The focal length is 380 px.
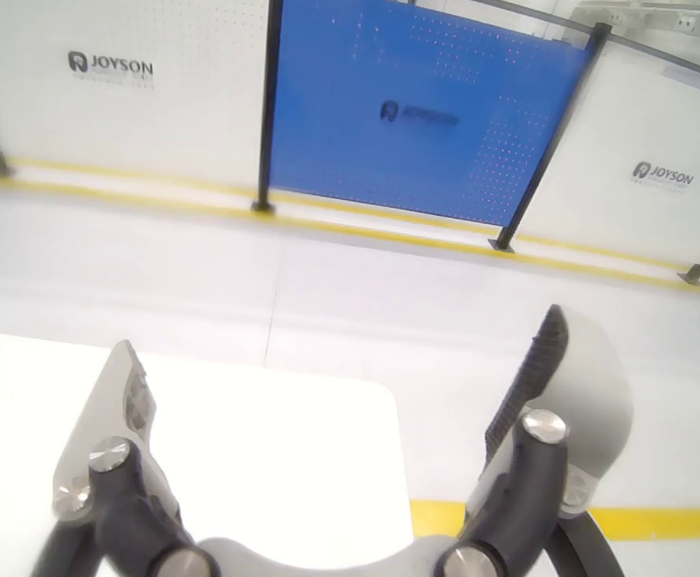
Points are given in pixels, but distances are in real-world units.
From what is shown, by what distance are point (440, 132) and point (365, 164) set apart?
41.2 centimetres

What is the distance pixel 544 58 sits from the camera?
6.045 ft

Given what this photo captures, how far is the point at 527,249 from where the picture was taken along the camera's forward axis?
7.747ft

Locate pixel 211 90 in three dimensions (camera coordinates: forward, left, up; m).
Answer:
(1.854, 0.662, 0.946)

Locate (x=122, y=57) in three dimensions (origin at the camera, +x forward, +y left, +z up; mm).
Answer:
(1750, 1046, 1064)

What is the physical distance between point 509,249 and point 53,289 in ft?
7.526

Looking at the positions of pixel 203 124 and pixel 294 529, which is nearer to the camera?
pixel 294 529

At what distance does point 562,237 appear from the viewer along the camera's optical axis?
244.5 cm

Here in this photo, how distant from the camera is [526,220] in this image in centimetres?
235.3

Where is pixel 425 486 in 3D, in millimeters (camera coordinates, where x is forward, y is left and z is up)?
(1048, -218, -568)

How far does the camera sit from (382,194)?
7.205 feet

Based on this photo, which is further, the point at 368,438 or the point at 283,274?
the point at 283,274

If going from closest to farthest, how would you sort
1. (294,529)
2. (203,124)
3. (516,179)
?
(294,529)
(203,124)
(516,179)

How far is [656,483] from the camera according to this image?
1.197 meters

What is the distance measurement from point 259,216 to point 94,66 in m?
1.009

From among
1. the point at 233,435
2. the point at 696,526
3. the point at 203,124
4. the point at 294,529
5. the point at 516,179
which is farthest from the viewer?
the point at 516,179

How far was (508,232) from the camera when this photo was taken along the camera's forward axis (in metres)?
2.352

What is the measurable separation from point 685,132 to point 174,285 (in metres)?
2.727

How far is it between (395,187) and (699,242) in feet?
6.953

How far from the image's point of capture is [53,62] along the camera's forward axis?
68.75 inches

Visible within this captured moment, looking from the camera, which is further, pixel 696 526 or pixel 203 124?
pixel 203 124

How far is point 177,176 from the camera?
2102 millimetres

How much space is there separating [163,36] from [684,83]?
8.336 ft
